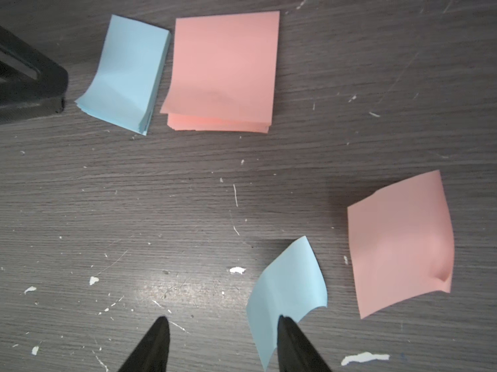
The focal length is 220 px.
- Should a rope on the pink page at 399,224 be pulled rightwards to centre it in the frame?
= no
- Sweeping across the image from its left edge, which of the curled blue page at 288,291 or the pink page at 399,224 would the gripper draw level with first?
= the curled blue page
